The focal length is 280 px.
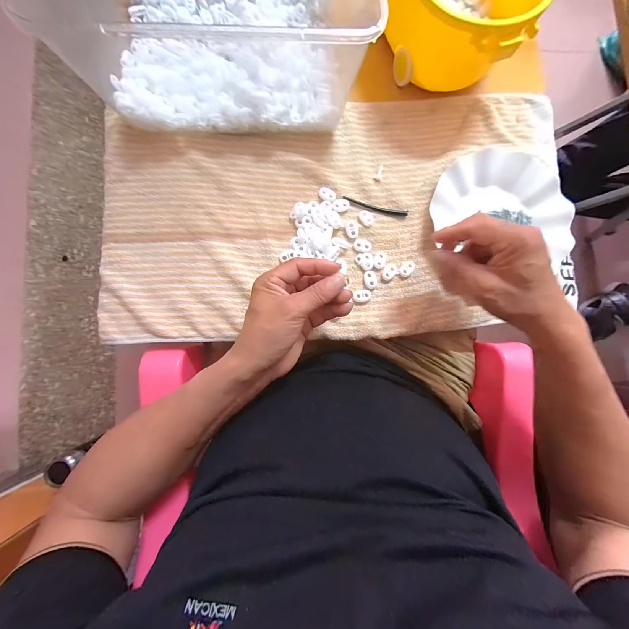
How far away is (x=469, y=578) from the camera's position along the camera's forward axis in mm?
183

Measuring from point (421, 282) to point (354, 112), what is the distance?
0.811 feet

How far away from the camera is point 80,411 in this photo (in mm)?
768

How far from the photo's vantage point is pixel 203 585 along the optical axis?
0.563ft

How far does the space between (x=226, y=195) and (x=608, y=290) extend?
3.949ft

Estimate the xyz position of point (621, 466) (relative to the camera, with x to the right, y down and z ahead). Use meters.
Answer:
(0.285, 0.140, 0.262)

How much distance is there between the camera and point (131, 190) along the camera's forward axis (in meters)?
0.350

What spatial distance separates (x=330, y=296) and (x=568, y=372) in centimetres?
24.2

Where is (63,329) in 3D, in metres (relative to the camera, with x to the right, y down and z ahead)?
(-0.685, 0.042, 0.773)

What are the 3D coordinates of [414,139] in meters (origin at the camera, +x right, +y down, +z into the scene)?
(0.137, -0.239, 0.387)

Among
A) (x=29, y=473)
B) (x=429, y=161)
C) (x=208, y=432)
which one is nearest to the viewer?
(x=208, y=432)

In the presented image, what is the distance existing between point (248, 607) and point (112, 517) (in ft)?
0.570

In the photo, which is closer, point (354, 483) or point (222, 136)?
point (354, 483)

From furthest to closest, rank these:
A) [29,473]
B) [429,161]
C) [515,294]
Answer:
1. [29,473]
2. [429,161]
3. [515,294]

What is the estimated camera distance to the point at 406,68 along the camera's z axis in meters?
0.371

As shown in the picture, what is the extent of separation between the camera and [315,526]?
20.1 cm

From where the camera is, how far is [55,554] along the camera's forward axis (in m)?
0.225

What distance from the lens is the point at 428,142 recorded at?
385 millimetres

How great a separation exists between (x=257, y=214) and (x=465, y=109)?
328 mm

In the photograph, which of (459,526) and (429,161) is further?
(429,161)

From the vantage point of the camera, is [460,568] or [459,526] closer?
[460,568]

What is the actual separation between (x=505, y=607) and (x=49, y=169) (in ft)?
4.282

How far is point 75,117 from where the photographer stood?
900 millimetres
